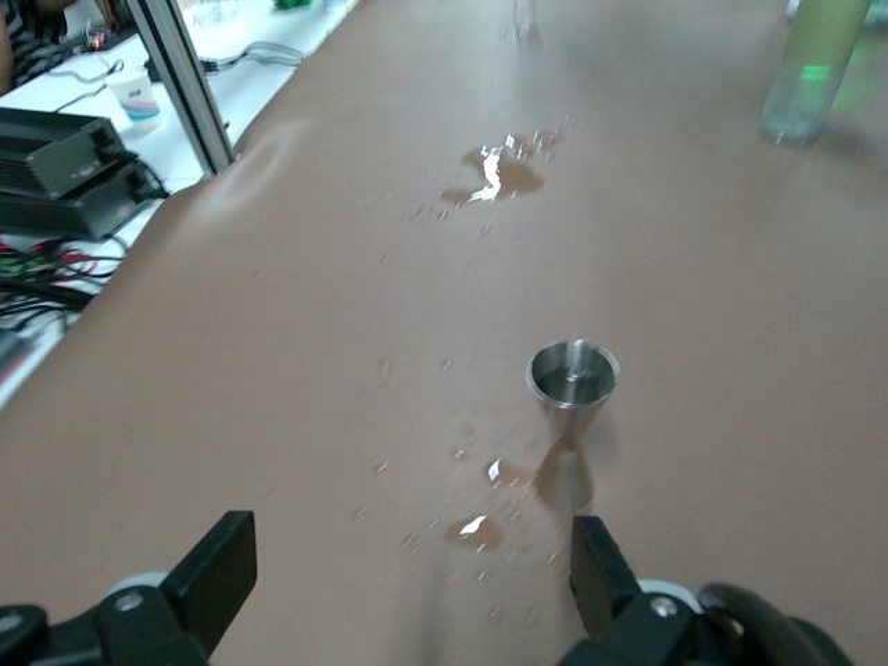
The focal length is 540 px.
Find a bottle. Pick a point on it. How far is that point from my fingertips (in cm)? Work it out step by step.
Where the fingertips would meet: pixel (414, 542), depth: about 16.4 cm
Bottle: pixel (827, 27), depth: about 59.0 cm
Ahead = object depth - fingertip depth = 59.0 - 16.4 = 42.6 cm
Right of the fingertips: about 42.9 cm
Down from the fingertips: about -40.6 cm
Distance = sqrt(ahead^2 + right^2 + down^2) = sqrt(42.6^2 + 42.9^2 + (-40.6)^2) = 72.8 cm
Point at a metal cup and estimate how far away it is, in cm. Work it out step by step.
Location: (575, 373)
Opposite edges: (547, 414), (592, 344)
Apparent size = sqrt((592 - 547)^2 + (414 - 344)^2) = 83 px
Actual size: about 4.8 cm
Distance = focal length * actual size / apparent size = 540 * 4.8 / 83 = 31.2 cm
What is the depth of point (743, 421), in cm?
39.5
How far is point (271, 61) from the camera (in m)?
1.157
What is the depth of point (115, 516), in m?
0.390
